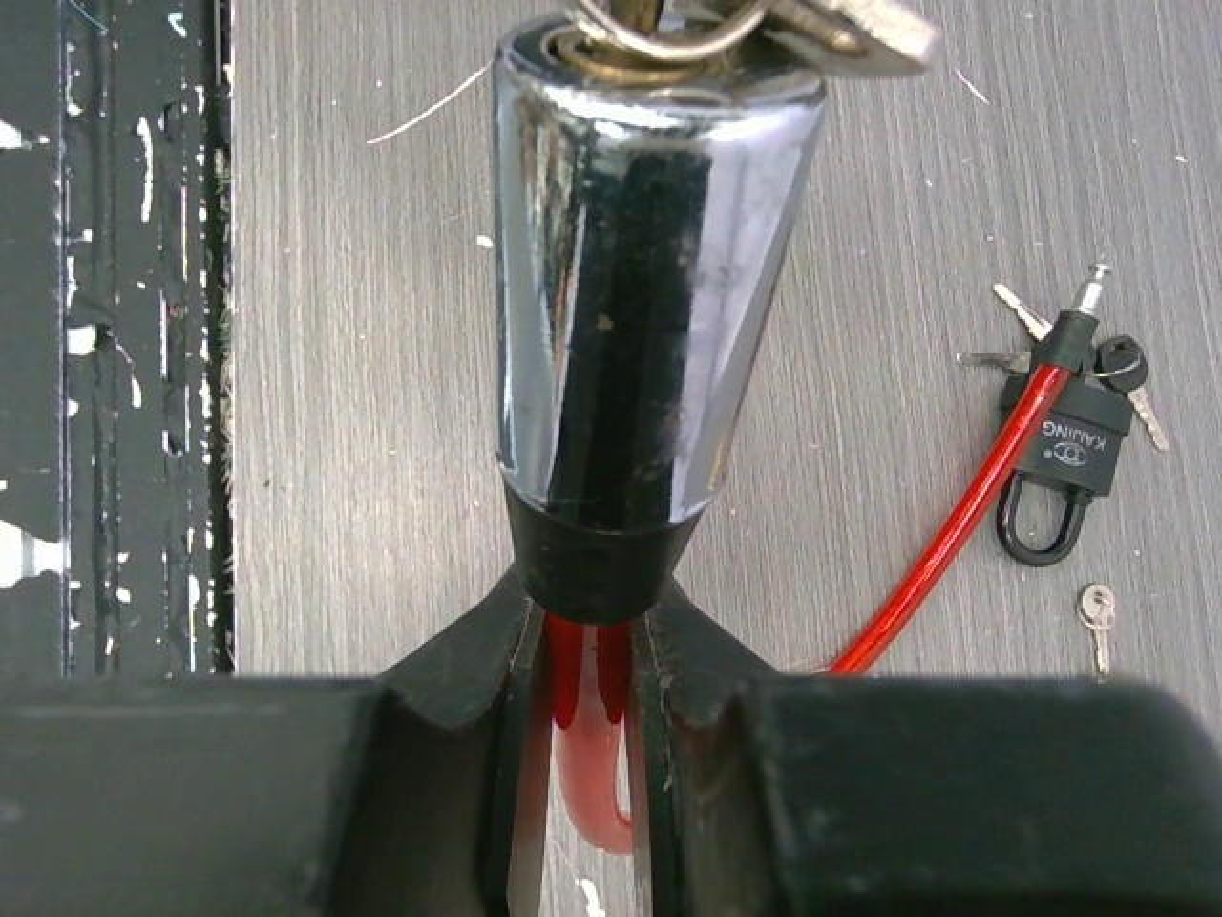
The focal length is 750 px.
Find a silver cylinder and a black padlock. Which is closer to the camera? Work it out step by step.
Silver cylinder: at (646, 199), depth: about 5.4 cm
Black padlock: at (1072, 457), depth: about 34.9 cm
Compare the depths: 5.4 < 34.9
Closer: silver cylinder
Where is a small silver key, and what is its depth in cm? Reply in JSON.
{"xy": [1096, 602], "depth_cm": 36.8}
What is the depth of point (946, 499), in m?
0.367
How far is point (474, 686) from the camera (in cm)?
7.6
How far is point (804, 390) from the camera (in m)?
0.365
